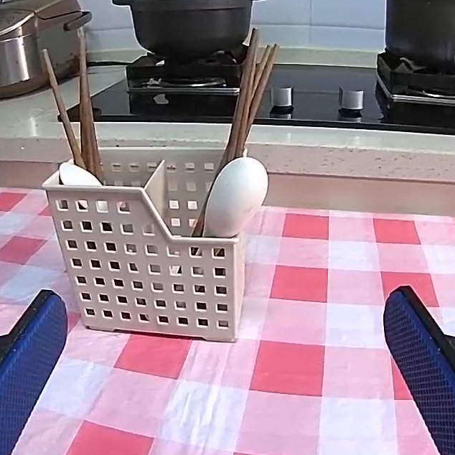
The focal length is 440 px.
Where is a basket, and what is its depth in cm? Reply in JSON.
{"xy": [137, 267], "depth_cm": 34.0}
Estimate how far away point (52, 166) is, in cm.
63.9
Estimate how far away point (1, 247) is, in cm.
51.3
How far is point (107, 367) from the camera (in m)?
0.337
